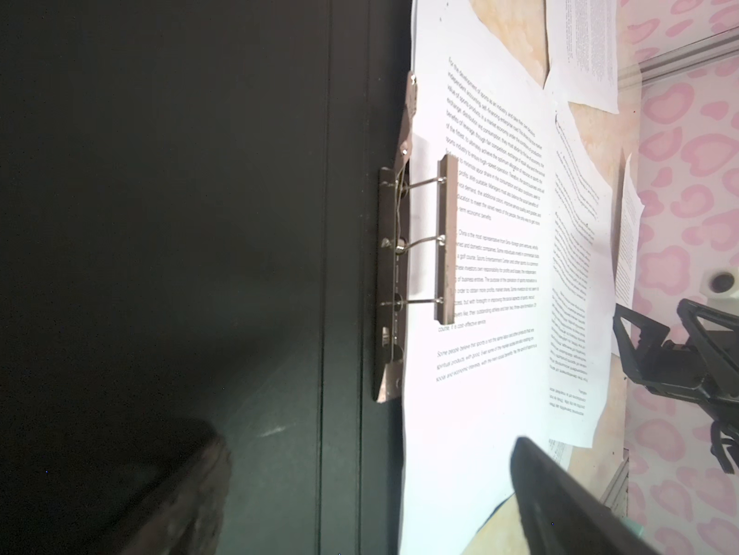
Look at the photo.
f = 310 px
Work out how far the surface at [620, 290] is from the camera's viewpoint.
Around 51.5cm.
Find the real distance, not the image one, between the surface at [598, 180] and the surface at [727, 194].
It comes to 38.0cm.
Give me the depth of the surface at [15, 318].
6.6cm from the camera.
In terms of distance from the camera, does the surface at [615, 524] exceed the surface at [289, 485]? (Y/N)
N
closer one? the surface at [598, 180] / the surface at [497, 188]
the surface at [497, 188]
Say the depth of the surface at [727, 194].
It's 56.0cm away.
